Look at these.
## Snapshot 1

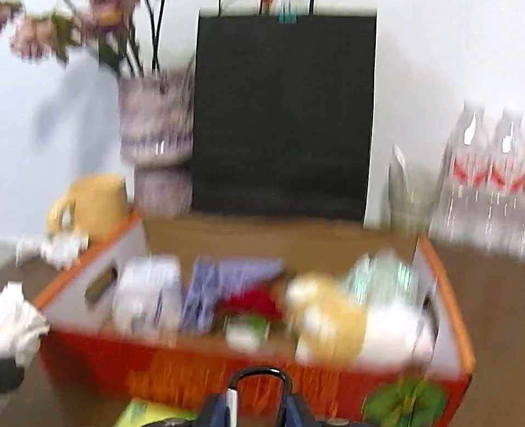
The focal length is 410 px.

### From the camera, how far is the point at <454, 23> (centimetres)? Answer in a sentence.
The camera is separated from the point at <454, 23> by 53.4 cm.

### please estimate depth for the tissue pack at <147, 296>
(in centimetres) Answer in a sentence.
From the viewpoint of this photo, the tissue pack at <147, 296> is 36.2 cm away.

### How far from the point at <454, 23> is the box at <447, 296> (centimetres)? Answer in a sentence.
The point at <454, 23> lies at a distance from the box at <447, 296> of about 44.9 cm.

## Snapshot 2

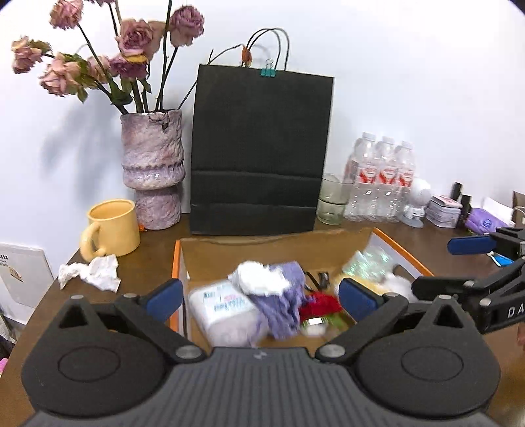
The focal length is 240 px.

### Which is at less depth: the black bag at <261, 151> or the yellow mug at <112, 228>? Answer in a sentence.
Of the black bag at <261, 151> and the yellow mug at <112, 228>, the shallower in depth is the yellow mug.

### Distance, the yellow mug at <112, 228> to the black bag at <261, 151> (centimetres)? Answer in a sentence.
The distance separating the yellow mug at <112, 228> and the black bag at <261, 151> is roughly 30.2 cm.

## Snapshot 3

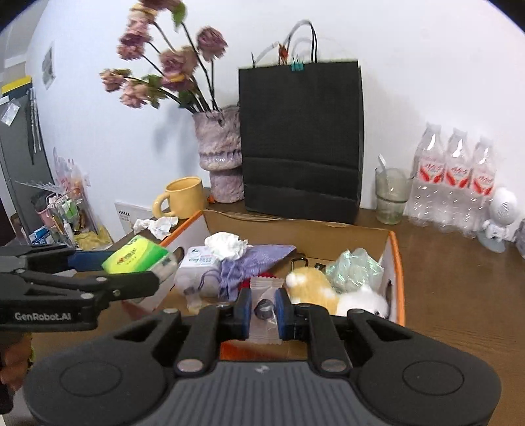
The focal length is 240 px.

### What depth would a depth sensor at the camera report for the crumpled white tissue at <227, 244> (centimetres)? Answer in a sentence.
The crumpled white tissue at <227, 244> lies at roughly 33.5 cm from the camera.

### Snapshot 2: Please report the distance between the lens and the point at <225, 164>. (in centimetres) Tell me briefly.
The point at <225, 164> is at a depth of 44.5 cm.

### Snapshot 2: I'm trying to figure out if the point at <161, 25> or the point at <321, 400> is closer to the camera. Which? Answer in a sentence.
Between the point at <161, 25> and the point at <321, 400>, the lens is nearest to the point at <321, 400>.

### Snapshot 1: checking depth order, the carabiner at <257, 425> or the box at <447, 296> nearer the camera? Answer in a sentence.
Depth-wise, of the carabiner at <257, 425> and the box at <447, 296>, the nearer is the carabiner.

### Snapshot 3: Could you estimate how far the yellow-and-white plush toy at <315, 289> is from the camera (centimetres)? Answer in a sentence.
The depth of the yellow-and-white plush toy at <315, 289> is 27.0 cm.

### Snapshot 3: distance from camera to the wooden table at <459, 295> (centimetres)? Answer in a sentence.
The wooden table at <459, 295> is at a depth of 28.8 cm.

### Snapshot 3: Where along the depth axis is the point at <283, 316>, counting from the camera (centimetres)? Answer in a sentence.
In camera coordinates, the point at <283, 316> has a depth of 9.7 cm.

